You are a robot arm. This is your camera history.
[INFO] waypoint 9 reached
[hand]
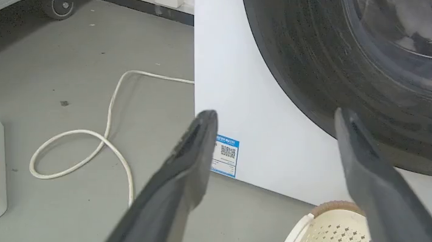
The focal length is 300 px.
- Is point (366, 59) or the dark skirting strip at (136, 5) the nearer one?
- Point (366, 59).
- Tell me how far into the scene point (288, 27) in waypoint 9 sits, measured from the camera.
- 30.5 centimetres.
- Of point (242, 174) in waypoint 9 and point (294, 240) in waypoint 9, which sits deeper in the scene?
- Point (242, 174) in waypoint 9.
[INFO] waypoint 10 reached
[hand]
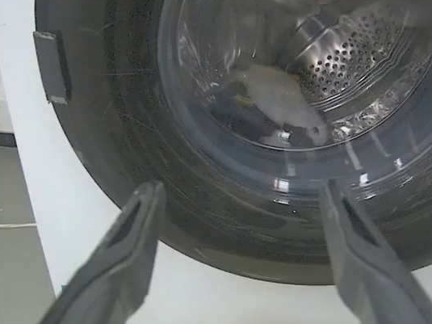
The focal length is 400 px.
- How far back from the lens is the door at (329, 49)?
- 39.1 centimetres.
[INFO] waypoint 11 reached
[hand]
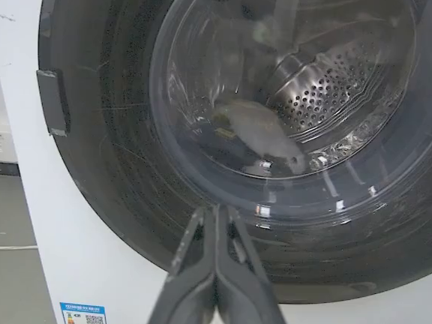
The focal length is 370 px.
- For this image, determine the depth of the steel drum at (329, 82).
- 40.2 centimetres.
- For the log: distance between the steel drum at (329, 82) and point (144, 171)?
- 22.2 centimetres.
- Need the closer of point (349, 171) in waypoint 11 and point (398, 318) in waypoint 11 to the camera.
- Point (349, 171) in waypoint 11.
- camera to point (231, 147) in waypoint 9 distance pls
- 52.6 centimetres.
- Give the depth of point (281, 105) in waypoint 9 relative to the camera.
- 41.5 centimetres.
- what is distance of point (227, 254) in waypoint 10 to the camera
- 44.9 centimetres.
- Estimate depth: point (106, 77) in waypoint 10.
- 36.8 centimetres.
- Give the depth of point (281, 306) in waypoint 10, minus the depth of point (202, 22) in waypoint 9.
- 17.4 centimetres.
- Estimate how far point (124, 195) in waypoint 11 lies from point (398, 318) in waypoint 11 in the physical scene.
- 43.4 centimetres.
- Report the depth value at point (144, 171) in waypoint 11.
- 40.4 centimetres.
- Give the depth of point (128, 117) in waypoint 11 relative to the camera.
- 38.4 centimetres.
